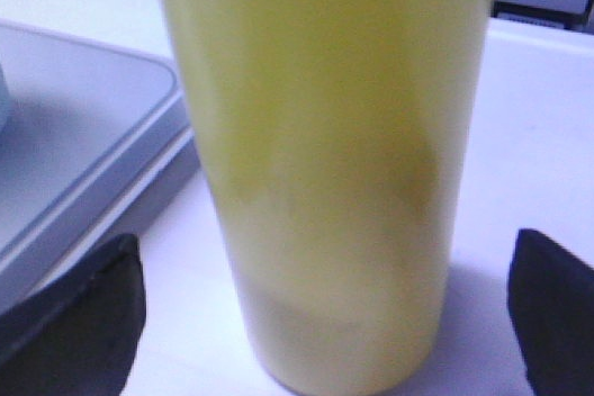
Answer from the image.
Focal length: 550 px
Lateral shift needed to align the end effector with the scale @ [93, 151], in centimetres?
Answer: left: 8.5
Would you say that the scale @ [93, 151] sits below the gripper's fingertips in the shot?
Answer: no
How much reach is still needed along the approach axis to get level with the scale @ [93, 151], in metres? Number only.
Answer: 0.080
